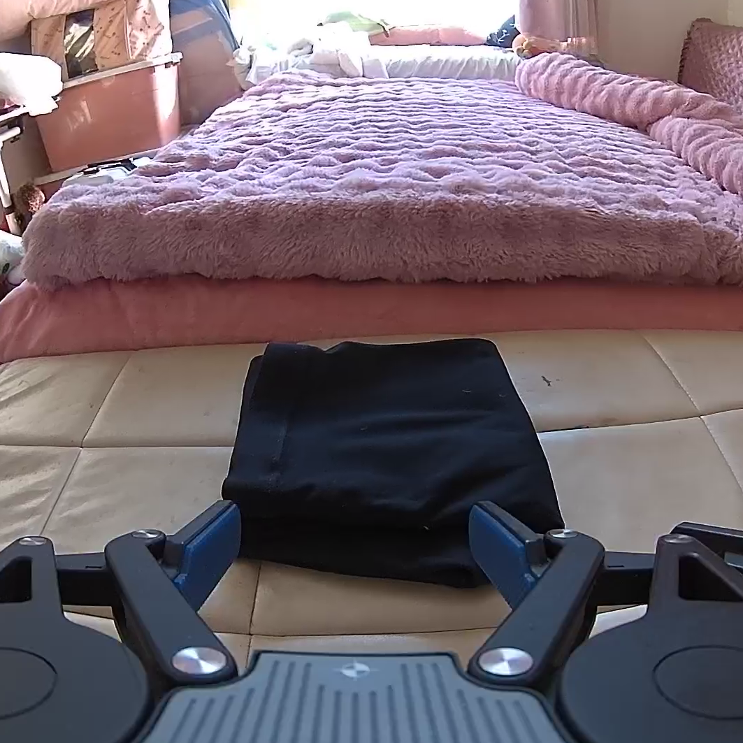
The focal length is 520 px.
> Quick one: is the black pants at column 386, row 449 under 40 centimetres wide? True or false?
True.
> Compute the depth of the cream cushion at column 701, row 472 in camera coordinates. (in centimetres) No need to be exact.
37 centimetres.
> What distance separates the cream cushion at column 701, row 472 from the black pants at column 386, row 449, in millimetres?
277 millimetres.
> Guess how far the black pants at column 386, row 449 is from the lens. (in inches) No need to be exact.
15 inches.
